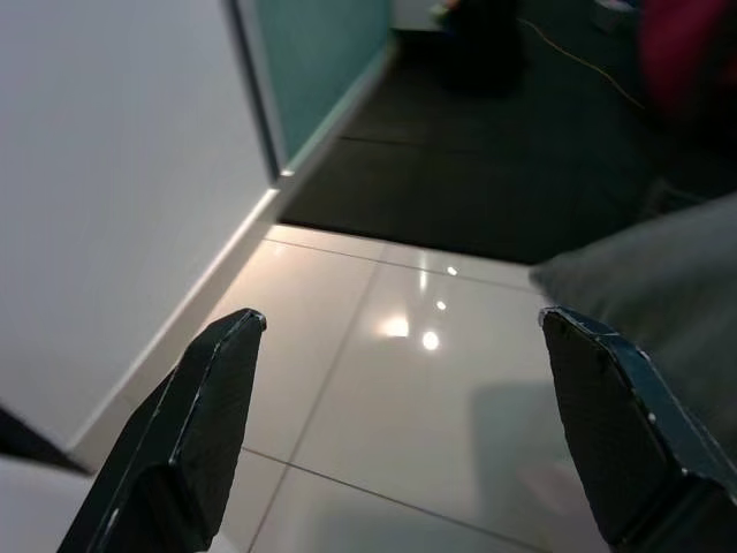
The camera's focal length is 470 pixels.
The point at 200,350 sits deeper in the scene than the point at 100,499, by 1 in.
In camera coordinates, the point at 240,379 has a depth of 4 in.
The camera is separated from the point at 518,525 by 33 in.
Seen from the camera, of the point at 343,520 and the point at 572,408 the further one is the point at 343,520.
